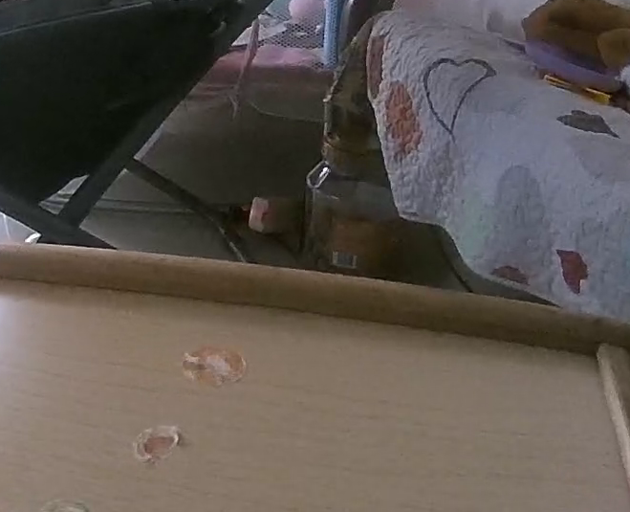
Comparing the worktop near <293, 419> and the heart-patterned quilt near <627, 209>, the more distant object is the heart-patterned quilt.
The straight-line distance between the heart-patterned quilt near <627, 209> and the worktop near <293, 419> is 0.518 m.
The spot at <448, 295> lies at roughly 0.254 m from the camera.
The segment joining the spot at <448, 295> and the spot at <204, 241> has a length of 1.080 m.
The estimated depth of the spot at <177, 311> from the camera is 0.247 m.
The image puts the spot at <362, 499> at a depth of 0.175 m.
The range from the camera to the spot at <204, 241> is 1.303 m.
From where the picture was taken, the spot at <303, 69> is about 1.284 m away.
